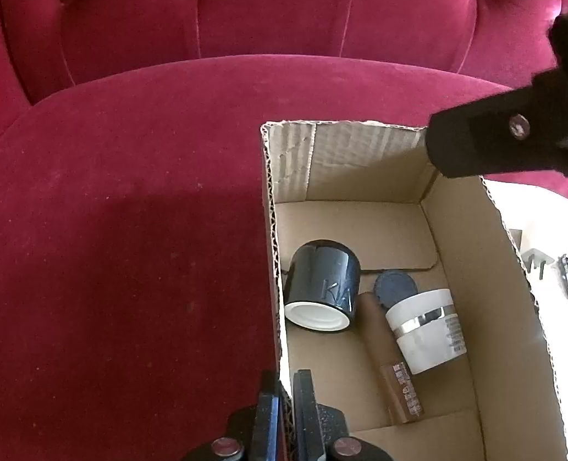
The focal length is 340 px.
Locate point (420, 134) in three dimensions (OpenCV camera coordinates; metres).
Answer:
(0.080, -0.060, 0.184)

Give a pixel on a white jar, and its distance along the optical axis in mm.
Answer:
[426,331], 147 mm

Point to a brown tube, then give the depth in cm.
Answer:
[391, 359], 15.5 cm

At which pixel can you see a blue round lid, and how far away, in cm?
(395, 285), 19.0 cm

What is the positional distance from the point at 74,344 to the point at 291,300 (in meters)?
0.13

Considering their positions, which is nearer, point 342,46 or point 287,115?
point 287,115

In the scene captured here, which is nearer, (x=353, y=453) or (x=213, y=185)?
(x=353, y=453)

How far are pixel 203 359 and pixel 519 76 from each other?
0.59 meters

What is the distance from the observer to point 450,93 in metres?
0.35

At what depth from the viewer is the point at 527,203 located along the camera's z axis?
9.56 inches

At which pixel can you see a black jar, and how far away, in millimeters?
(322, 290), 156 millimeters

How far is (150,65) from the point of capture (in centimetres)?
38.9

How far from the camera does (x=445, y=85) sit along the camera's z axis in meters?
0.36

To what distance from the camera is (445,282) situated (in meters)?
0.20

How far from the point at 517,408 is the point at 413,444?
0.189 ft

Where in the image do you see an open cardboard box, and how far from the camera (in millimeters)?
(525, 331), 120 millimeters

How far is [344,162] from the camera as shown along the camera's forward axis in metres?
0.20

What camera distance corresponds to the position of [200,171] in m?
0.25

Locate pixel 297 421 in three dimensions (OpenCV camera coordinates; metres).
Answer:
(0.004, 0.054, 0.085)

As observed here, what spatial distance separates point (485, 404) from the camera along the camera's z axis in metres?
0.14

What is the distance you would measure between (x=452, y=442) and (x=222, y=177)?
9.04 inches

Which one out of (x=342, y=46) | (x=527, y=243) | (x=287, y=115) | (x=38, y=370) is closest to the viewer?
(x=38, y=370)
